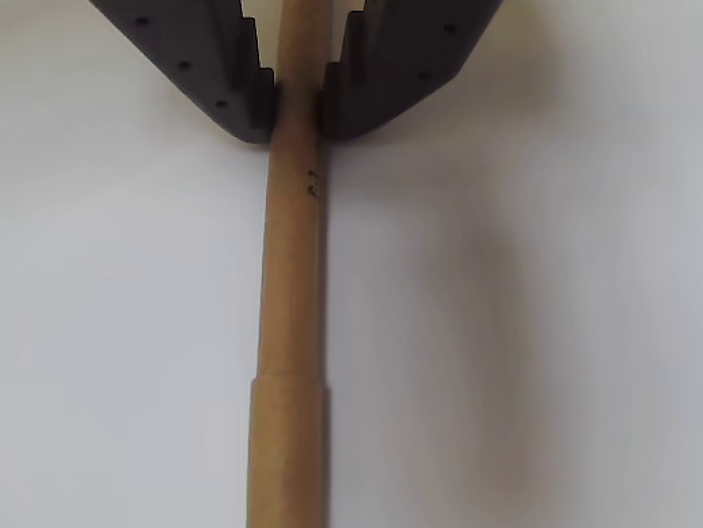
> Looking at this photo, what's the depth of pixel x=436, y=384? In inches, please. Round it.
4 in
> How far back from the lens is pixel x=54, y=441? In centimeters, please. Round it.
10 cm
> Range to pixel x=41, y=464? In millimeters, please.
98 mm
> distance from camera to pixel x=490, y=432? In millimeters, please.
91 mm
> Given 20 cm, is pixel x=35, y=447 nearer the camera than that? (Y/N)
Y
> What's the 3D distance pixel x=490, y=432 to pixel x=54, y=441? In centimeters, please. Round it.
12 cm
